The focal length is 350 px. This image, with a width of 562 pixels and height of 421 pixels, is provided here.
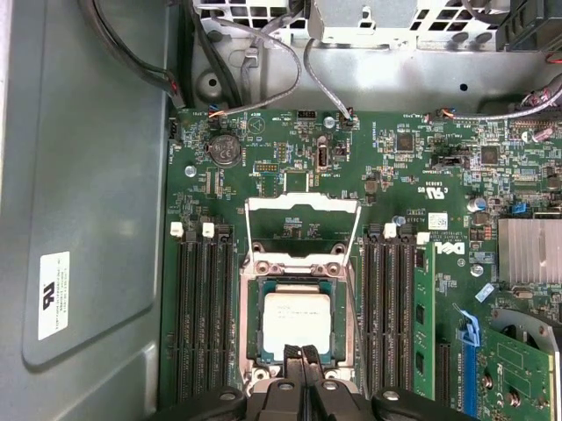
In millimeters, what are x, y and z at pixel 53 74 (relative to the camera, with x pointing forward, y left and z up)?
(124, 83, 51)

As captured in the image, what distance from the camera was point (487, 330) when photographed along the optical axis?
20.7 centimetres

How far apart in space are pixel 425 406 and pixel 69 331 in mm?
131

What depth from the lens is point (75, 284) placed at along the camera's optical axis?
0.140m

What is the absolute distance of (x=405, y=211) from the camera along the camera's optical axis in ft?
0.770

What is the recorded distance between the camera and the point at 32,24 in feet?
0.373

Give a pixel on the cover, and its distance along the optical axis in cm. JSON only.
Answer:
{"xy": [301, 200], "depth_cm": 18.0}

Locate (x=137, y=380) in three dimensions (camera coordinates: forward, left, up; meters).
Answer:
(0.213, 0.089, -0.103)

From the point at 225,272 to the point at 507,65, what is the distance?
253 mm

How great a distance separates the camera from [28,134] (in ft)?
0.371

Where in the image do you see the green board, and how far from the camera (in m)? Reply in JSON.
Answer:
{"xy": [413, 167], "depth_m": 0.236}

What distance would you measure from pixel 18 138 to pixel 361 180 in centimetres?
18.8

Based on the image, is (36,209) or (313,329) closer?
(36,209)

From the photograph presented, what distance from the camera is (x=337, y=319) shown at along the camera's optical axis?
23.1 cm

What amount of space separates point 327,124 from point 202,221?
4.25 inches

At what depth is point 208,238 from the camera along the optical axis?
221mm

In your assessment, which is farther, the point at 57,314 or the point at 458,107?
the point at 458,107

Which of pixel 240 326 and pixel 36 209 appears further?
pixel 240 326

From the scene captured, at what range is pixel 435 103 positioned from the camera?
9.96 inches

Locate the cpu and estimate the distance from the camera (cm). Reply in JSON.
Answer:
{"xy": [296, 320], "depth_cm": 22.3}
